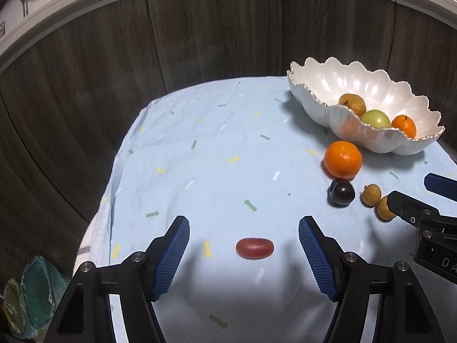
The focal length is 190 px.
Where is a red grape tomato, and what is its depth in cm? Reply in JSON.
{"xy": [255, 248], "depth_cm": 14.4}
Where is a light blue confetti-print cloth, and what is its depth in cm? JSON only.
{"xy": [199, 150], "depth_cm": 24.7}
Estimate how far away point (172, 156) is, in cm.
24.1
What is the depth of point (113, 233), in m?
0.161
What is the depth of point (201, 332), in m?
0.104
